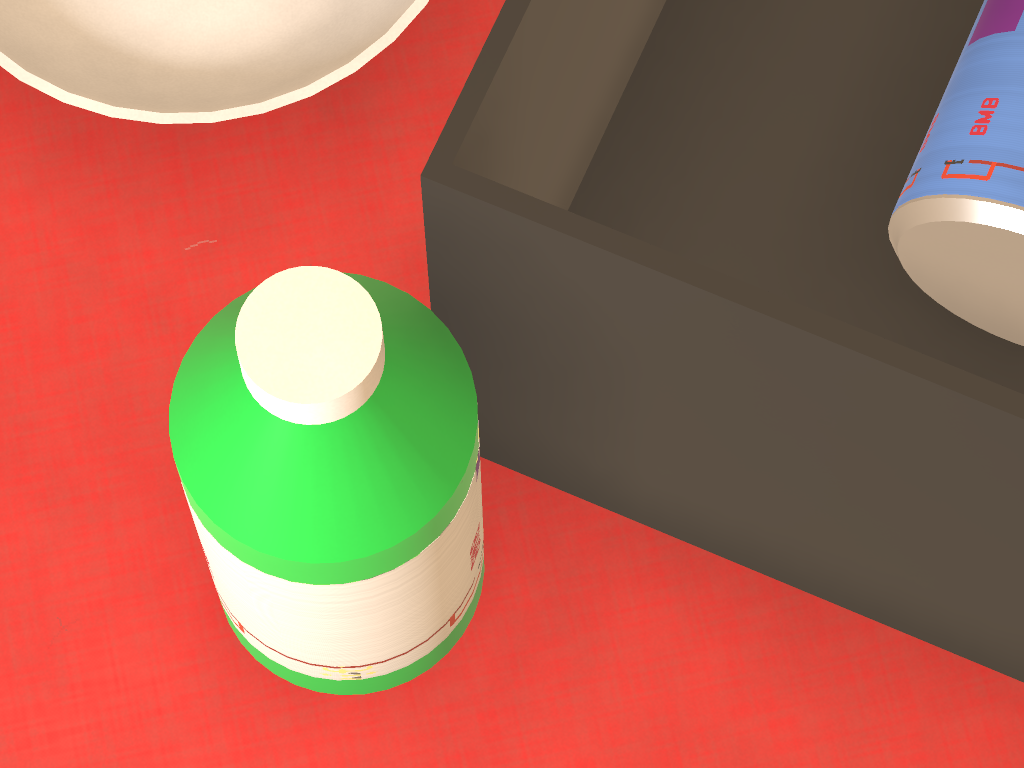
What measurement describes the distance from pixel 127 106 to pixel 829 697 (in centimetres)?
23.1

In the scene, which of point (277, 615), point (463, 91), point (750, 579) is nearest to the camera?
point (463, 91)

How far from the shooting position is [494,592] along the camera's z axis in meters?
0.814

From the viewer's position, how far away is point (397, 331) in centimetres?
69.3

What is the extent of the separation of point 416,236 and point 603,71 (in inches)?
2.80

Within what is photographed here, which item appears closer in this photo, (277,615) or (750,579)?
(277,615)

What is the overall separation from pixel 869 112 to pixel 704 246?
0.190ft

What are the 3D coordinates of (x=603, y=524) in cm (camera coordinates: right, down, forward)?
(2.3, 3.5, 82.0)

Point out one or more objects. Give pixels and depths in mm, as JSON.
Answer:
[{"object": "bottle", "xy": [334, 478], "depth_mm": 683}]

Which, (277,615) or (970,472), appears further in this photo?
(277,615)

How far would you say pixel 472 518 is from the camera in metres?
0.744

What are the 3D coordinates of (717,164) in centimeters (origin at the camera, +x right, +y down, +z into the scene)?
(5.4, -5.7, 85.0)

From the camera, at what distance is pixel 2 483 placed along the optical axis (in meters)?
0.824

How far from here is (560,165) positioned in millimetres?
805

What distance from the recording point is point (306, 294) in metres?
0.664

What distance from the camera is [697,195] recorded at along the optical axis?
847mm

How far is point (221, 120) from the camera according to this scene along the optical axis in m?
0.821

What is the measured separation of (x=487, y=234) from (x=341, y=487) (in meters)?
0.061
